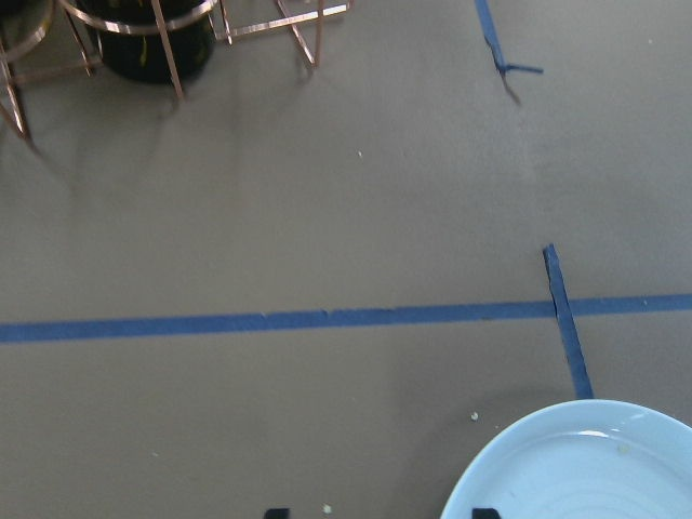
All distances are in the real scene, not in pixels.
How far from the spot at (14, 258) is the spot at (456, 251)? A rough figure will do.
9 inches
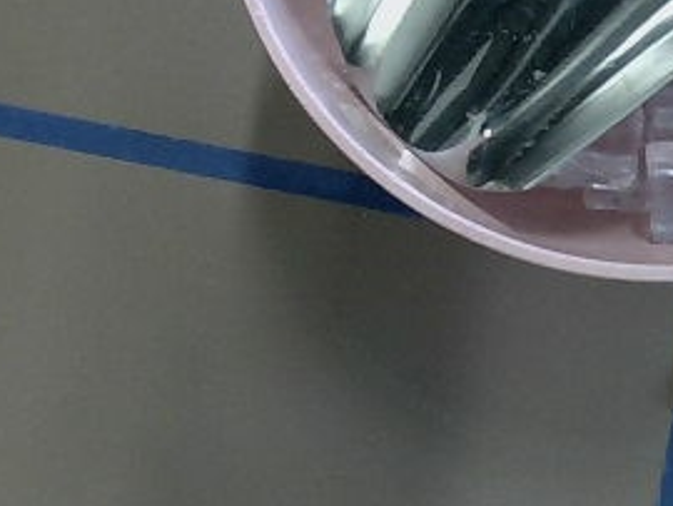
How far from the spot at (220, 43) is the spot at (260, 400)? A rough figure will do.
4 inches
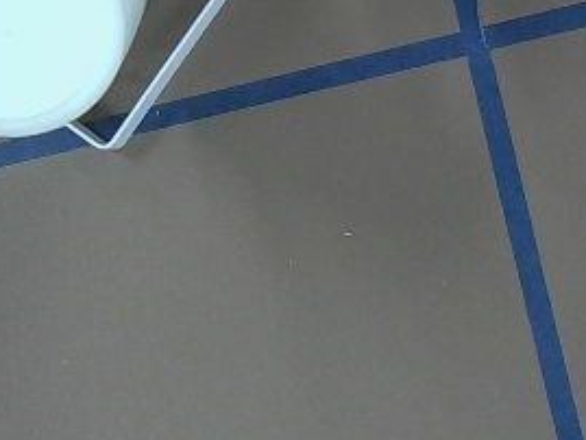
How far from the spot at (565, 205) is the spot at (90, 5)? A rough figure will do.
9 inches
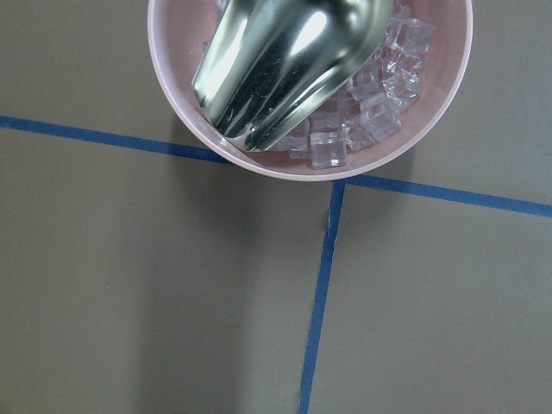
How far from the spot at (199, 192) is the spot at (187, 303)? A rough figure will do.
4 inches
